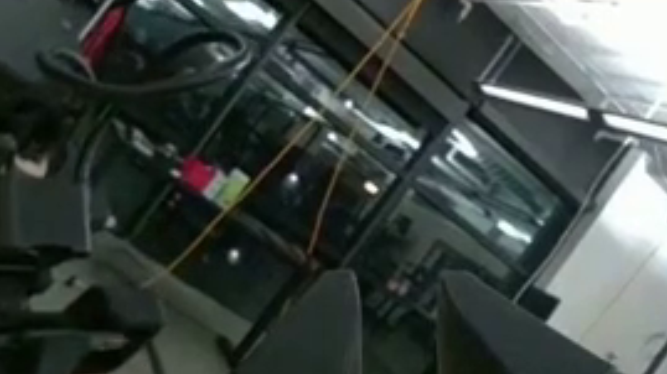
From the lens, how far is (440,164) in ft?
15.903

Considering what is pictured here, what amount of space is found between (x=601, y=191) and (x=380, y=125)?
4.601 ft

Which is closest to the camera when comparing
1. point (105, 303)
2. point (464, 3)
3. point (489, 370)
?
point (489, 370)

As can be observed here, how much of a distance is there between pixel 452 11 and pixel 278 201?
1547 millimetres

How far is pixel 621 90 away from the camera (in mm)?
4638

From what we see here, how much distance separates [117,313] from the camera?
1.191ft

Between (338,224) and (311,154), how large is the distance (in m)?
0.433

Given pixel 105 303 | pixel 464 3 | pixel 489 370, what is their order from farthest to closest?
1. pixel 464 3
2. pixel 105 303
3. pixel 489 370

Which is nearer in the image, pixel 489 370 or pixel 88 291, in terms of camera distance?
pixel 489 370

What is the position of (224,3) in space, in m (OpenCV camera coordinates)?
(-0.606, -1.023, 4.482)

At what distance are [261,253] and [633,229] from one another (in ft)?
7.232

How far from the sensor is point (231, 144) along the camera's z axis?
4521mm

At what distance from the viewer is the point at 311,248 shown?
4.664 metres

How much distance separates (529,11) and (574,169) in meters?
1.052

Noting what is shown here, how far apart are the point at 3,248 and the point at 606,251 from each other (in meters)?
4.823

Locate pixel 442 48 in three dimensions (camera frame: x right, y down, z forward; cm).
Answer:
(65.3, -83.4, 482.7)

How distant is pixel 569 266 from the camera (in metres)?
4.797

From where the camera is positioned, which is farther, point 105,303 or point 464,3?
point 464,3

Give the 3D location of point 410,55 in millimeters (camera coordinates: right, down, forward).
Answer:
(455, -781, 4780)

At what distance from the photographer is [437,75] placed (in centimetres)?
483.6

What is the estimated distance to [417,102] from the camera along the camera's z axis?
4.810 meters

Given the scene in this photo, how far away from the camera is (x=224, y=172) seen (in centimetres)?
451.1
